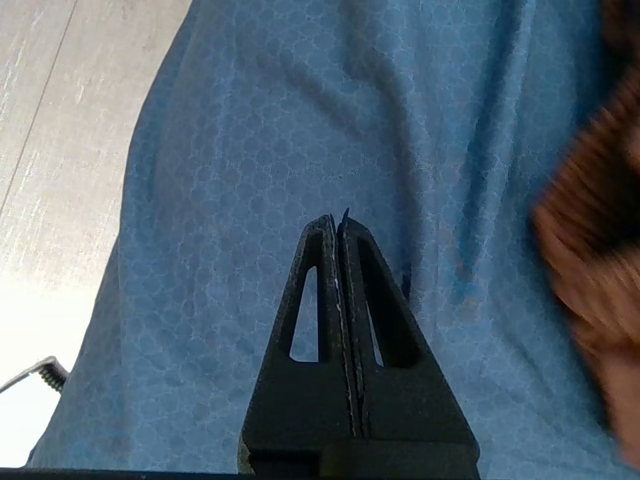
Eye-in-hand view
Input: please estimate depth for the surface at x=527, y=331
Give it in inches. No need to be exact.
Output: 7 inches
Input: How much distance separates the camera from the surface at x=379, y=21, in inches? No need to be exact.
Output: 6 inches
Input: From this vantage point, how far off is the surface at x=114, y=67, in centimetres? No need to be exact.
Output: 75 centimetres
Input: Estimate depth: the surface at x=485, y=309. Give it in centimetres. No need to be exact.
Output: 16 centimetres
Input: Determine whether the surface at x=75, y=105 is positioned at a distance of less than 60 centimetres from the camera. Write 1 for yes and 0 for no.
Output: 0
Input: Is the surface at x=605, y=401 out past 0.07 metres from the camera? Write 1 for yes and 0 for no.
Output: 1
